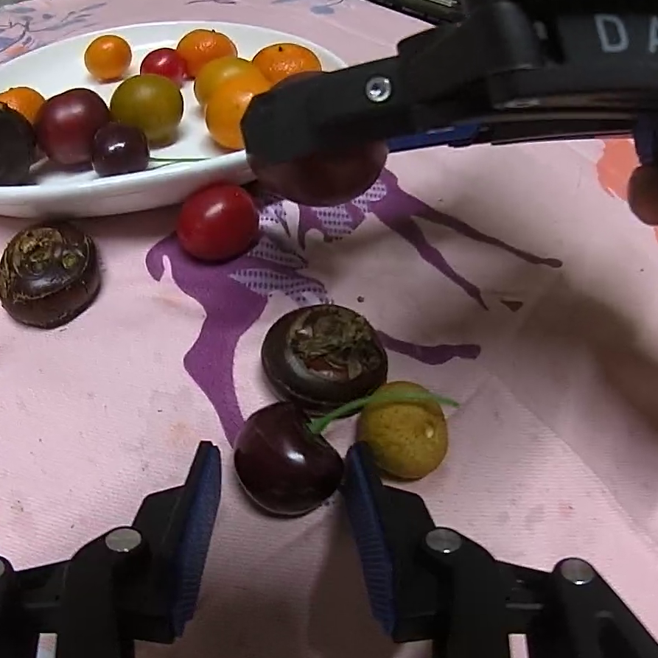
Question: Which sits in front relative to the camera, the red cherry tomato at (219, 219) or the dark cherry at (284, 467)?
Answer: The dark cherry.

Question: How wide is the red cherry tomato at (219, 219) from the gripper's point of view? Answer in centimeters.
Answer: 3.3 cm.

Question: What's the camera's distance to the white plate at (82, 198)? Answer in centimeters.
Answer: 14.5 cm.

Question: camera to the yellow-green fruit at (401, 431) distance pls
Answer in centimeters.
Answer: 11.5 cm.

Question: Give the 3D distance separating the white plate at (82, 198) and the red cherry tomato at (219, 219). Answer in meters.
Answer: 0.051 m.

